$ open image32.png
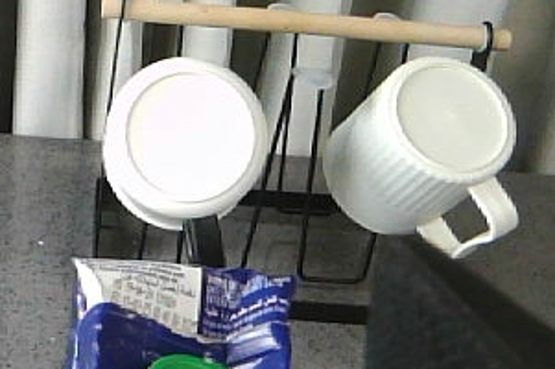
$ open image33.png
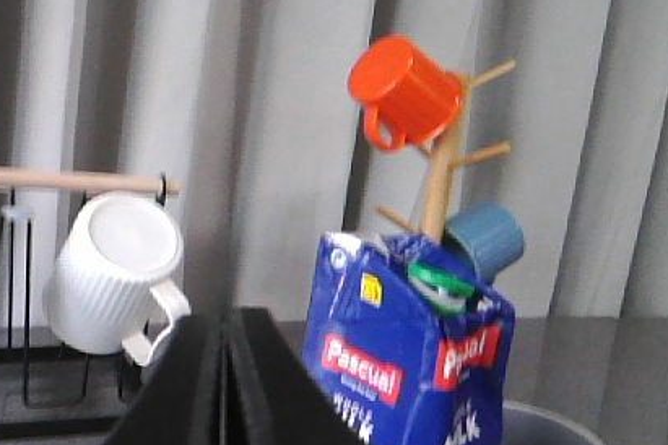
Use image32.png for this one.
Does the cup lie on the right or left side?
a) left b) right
b
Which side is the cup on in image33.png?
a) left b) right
a
